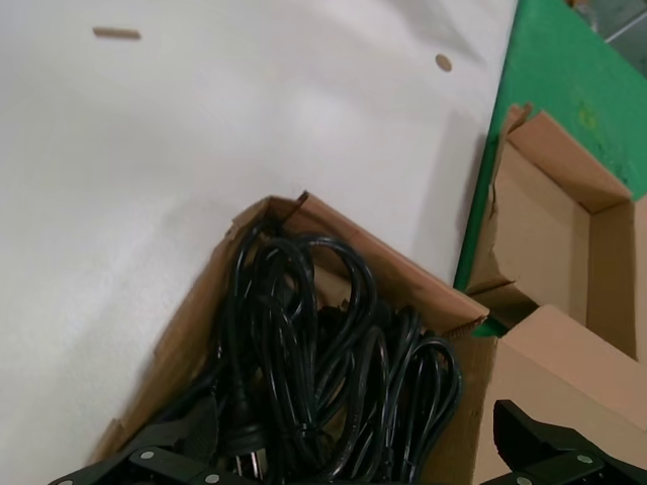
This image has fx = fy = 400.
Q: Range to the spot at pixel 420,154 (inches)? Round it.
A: 17 in
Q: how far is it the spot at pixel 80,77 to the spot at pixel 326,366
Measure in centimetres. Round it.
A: 27 cm
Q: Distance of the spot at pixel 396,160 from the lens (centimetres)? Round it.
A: 41 cm
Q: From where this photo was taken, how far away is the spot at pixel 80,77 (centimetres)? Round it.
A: 29 cm
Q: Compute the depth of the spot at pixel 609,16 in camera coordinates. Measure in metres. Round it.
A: 3.52 m
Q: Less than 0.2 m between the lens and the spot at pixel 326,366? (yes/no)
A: no
